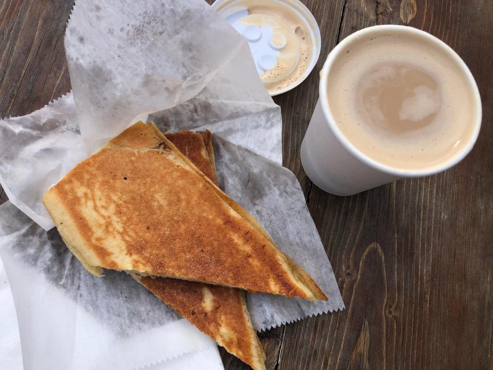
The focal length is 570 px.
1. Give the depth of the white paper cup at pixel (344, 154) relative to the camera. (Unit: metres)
0.322 m
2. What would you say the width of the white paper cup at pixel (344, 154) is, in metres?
0.075 m
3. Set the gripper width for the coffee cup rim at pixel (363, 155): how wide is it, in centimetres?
8.9 cm
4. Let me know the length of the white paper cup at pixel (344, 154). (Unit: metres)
0.109 m
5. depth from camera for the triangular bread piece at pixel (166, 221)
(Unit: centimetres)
34.9 cm
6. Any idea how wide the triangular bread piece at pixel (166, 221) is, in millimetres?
74 mm
